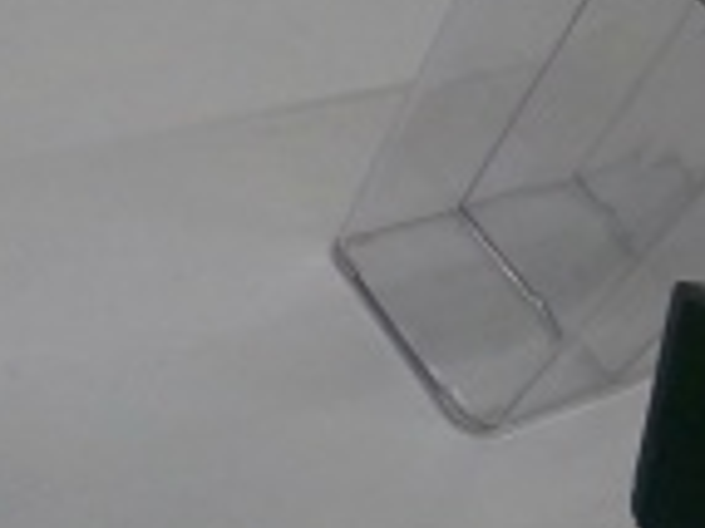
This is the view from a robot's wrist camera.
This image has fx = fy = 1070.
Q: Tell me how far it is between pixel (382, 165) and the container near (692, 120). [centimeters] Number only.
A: 7.6
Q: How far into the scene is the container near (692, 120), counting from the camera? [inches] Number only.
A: 7.3
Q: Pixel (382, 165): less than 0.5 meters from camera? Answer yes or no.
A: yes
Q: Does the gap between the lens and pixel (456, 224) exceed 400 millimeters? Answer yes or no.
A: no
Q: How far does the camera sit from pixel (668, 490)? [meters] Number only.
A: 0.105
